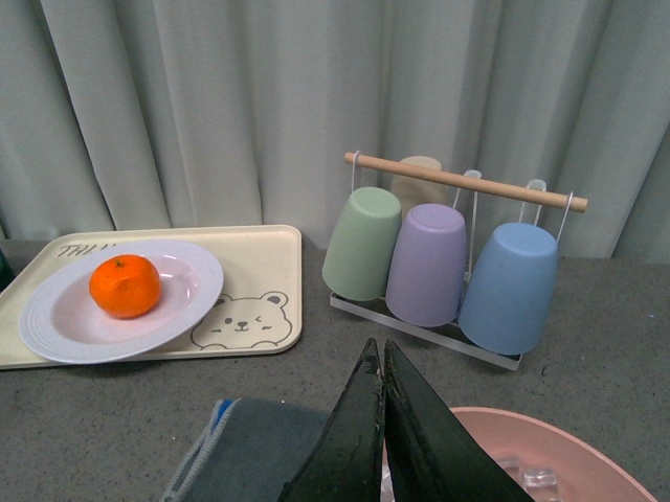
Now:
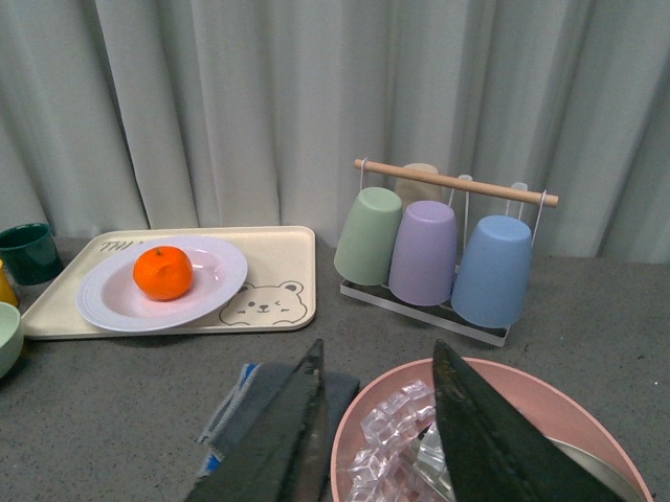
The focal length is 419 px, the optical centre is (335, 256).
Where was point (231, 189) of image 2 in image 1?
[206, 186]
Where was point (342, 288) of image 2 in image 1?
[332, 299]
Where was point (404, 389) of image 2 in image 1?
hidden
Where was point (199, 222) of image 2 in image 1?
[171, 221]
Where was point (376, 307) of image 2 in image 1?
[371, 323]
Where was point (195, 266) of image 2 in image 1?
[163, 275]
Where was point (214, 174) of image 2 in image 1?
[185, 168]
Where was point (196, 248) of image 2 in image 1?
[165, 254]
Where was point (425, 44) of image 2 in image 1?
[426, 16]
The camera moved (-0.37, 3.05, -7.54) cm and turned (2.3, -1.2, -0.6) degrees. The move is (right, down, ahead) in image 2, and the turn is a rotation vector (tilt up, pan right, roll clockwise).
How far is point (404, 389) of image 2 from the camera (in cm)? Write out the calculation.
Same point in image 1: hidden, so can't triangulate
Estimated depth ≈ 35.2 cm
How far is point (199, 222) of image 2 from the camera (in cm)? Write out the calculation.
Same point in image 1: (171, 221)
Lens distortion: small
Corrected for the turn = (171, 221) rotated by (-2.3, 1.2, 0.6) degrees = (182, 236)
Parallax in x = 182 − 199 = -17 px
Pixels from centre = 182 − 335 = -153 px
Depth = (focal length × move right − pixels from centre × move ahead) / parallax = (419 × (-0.37) − (-153) × (-7.54)) / (-17) = (-155.03 − 1153.62) / (-17) = -1308.65 / (-17) = 77.0 cm
